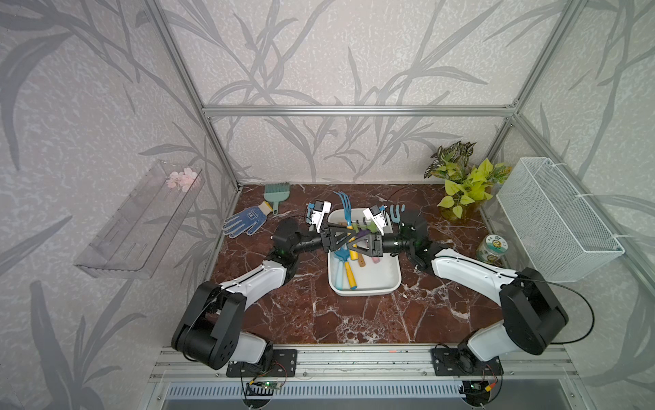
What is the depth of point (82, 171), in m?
0.546
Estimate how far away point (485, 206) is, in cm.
119.0
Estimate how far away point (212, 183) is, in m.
1.082
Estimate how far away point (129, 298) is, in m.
0.669
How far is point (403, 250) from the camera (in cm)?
70.2
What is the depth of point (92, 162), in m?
0.569
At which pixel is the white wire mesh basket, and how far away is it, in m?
(559, 249), 0.944 m
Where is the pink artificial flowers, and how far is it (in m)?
(187, 180), 0.769 m
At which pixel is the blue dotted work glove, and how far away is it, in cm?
(253, 217), 109.9 cm
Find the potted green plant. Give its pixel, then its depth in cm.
(468, 185), 90.2 cm
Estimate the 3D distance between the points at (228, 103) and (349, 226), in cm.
67.3
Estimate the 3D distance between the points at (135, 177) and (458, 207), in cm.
100.2
